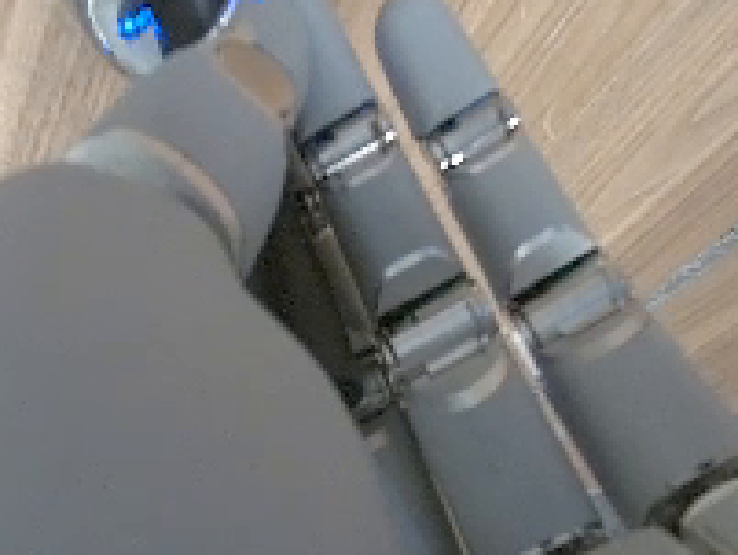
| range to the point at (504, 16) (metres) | 0.28 |
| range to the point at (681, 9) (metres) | 0.30 |
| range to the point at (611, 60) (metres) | 0.31 |
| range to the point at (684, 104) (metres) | 0.34 |
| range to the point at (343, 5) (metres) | 0.26 |
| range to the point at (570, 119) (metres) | 0.33 |
